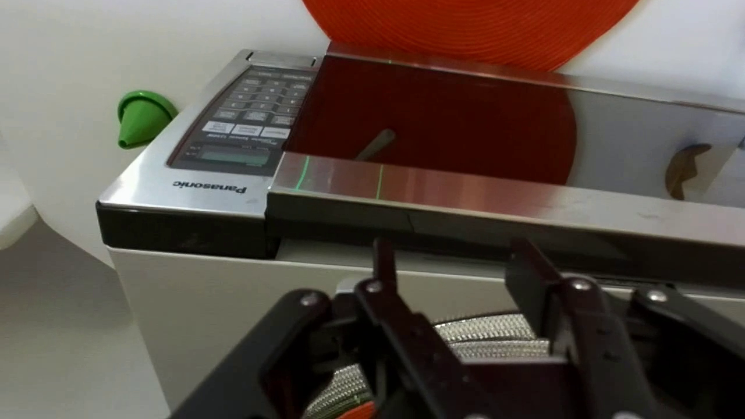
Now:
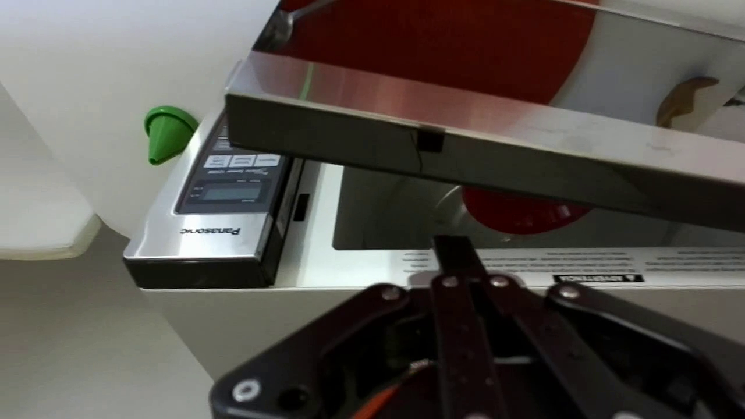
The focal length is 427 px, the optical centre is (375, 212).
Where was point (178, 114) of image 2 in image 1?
[159, 100]
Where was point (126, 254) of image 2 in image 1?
[101, 198]
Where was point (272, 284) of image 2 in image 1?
[274, 257]
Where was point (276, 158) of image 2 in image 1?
[285, 132]
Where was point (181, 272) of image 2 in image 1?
[168, 228]
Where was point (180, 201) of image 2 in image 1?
[174, 155]
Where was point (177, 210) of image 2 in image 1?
[169, 164]
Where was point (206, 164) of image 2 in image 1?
[205, 128]
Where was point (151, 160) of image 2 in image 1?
[121, 143]
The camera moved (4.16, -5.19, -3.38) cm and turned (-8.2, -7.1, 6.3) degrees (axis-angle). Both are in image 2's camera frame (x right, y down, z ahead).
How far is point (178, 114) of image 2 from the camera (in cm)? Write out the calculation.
Match in image 1: (159, 100)
Lens distortion: small
Corrected for the turn = (159, 100) rotated by (8.2, 7.1, -6.3) degrees = (200, 62)
Shift in y = 62 - 114 = -52 px
Pixels from centre = 62 - 212 = -150 px
Depth = (focal length · move down - pixels from centre · move ahead) / shift = (427 · (-5.19) - (-150) · (-3.38)) / (-52) = (-2216.13 - 507) / (-52) = -2723.13 / (-52) = 52.4 cm
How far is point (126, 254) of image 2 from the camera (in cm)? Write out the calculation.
Match in image 1: (101, 198)
Lens distortion: small
Corrected for the turn = (101, 198) rotated by (8.2, 7.1, -6.3) degrees = (165, 165)
Shift in y = 165 - 254 = -89 px
Pixels from centre = 165 - 212 = -47 px
Depth = (focal length · move down - pixels from centre · move ahead) / shift = (427 · (-5.19) - (-47) · (-3.38)) / (-89) = (-2216.13 - 158.86) / (-89) = -2374.99 / (-89) = 26.7 cm
